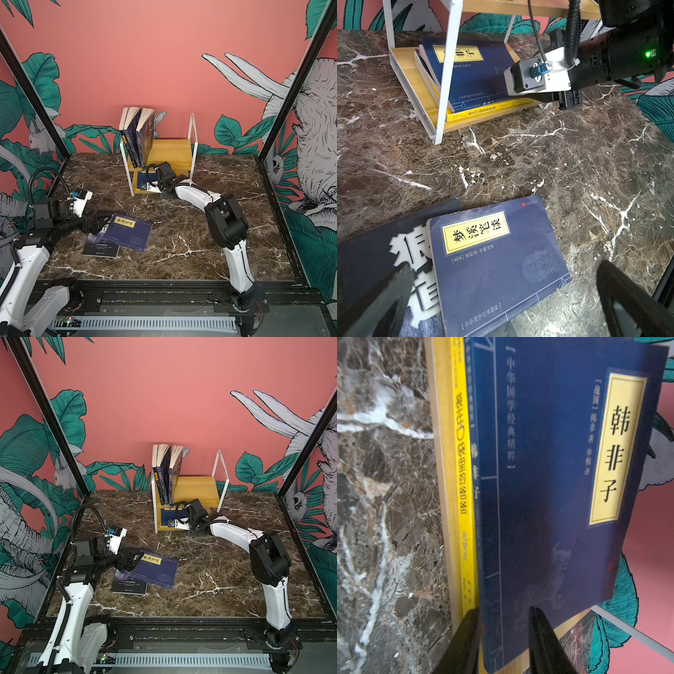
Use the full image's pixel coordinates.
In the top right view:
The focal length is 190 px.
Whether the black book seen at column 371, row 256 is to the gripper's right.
no
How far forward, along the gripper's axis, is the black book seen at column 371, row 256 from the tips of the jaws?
87 millimeters
